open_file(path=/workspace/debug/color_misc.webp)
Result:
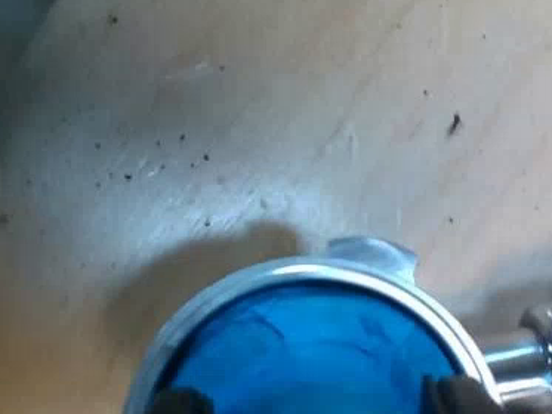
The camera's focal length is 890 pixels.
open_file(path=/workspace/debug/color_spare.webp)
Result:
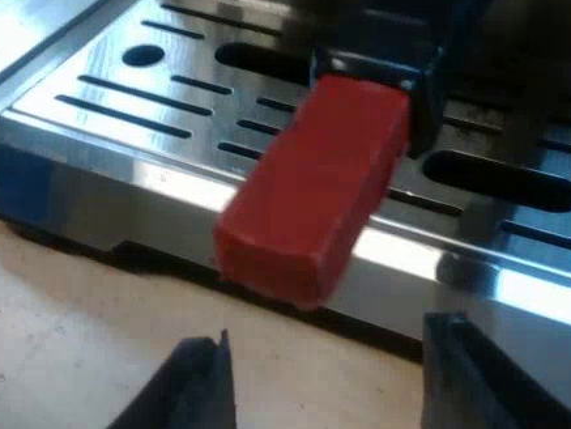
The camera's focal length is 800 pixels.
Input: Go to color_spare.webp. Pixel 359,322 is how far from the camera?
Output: 30.9 centimeters
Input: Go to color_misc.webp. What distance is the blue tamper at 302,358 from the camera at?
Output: 11.0 centimeters
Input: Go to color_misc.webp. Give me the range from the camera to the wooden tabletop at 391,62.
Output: 15.9 centimeters
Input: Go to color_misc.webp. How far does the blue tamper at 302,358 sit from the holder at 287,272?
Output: 1.9 centimeters
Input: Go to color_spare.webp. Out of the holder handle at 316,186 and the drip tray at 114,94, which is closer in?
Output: The holder handle
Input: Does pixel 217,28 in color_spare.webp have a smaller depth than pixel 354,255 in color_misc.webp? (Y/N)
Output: N
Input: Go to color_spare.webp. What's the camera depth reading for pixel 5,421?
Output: 29.3 centimeters
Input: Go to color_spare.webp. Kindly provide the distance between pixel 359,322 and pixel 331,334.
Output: 1.2 centimeters
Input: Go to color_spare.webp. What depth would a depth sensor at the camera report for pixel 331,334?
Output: 30.9 centimeters
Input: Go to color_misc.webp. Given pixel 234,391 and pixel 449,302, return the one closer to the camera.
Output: Pixel 234,391
